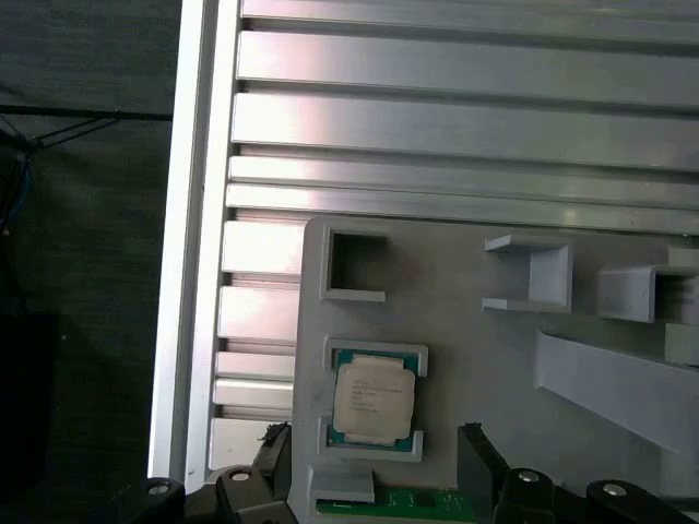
How far does the camera sit from the grey holder at pixel (552, 275)? Approx. 229 millimetres
How far does the camera sit from the cpu at pixel (375, 400)? Approx. 237 millimetres
How far does the camera sit from the surface at (471, 255)? Approx. 256 millimetres
How far does the camera sit from the surface at (484, 424)? Approx. 252 millimetres
How far does the camera sit from the surface at (173, 447)? Approx. 260 millimetres
How far does the camera sit from the surface at (378, 63)? Approx. 267 millimetres
Say the depth of the surface at (584, 259). Approx. 256 millimetres
If you measured straight from the cpu at pixel (375, 400) to the grey holder at pixel (552, 275) with a ruler, what would you get? Approx. 116 millimetres
